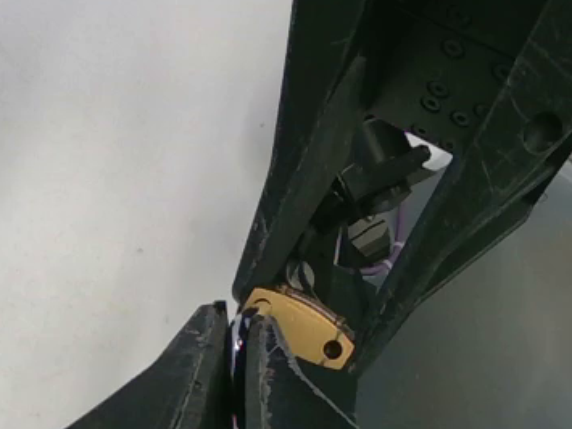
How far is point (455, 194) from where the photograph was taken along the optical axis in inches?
6.70

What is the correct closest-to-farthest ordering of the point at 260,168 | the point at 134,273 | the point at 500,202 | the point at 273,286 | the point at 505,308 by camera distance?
the point at 500,202 → the point at 273,286 → the point at 134,273 → the point at 260,168 → the point at 505,308

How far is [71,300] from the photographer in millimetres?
493

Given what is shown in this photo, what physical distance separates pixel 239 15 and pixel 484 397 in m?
0.460

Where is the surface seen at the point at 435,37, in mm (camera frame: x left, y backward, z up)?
(-40, -189, 47)

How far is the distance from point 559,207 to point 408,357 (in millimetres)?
389

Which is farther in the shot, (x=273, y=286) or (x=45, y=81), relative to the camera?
(x=45, y=81)

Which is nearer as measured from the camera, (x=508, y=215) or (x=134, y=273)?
(x=508, y=215)

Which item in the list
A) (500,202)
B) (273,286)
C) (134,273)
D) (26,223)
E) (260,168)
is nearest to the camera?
(500,202)

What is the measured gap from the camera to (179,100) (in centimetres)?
62.5

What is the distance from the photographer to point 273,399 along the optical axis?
93 mm

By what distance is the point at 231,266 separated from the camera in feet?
1.925

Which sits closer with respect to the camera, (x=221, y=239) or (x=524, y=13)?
(x=524, y=13)

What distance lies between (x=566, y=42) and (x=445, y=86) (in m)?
0.053

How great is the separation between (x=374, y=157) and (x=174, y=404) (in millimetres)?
469

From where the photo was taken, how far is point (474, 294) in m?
0.761

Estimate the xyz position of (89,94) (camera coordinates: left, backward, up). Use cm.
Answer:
(16.2, -57.3, 9.8)

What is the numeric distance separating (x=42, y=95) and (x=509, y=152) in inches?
18.10

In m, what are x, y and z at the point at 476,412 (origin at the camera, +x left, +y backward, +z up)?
(-0.189, -0.691, -0.197)

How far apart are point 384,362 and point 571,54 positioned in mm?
526

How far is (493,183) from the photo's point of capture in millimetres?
168

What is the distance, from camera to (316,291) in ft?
0.655

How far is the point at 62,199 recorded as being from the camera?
520mm
